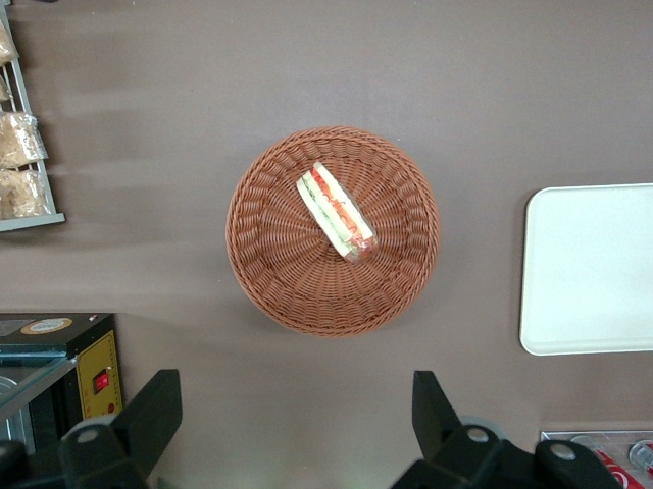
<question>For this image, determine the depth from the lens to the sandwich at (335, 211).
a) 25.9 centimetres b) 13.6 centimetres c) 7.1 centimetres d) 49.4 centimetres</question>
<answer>d)</answer>
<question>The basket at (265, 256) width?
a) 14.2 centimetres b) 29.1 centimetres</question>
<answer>b)</answer>
